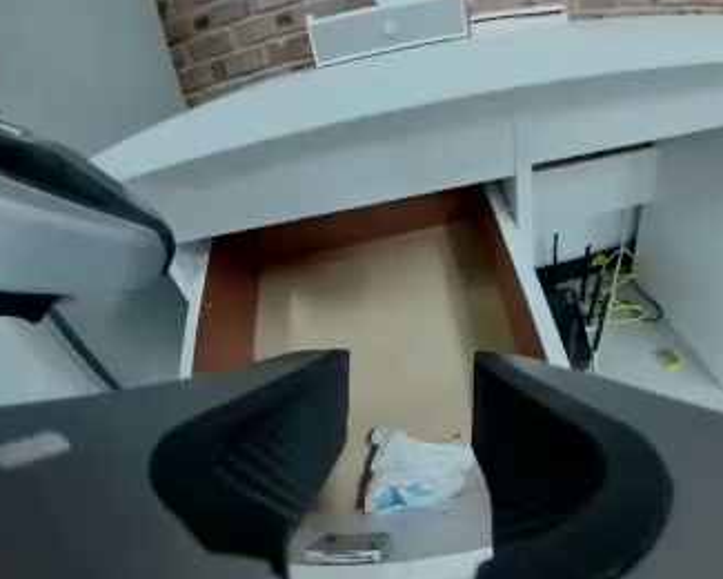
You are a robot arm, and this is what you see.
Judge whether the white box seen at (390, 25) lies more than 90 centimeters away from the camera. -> nope
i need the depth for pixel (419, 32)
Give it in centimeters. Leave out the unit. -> 40
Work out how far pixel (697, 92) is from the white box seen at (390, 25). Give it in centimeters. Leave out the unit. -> 42
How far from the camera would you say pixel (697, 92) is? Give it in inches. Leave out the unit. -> 5
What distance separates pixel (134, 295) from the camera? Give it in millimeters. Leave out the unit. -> 484
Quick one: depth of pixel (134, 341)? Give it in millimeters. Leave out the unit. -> 475
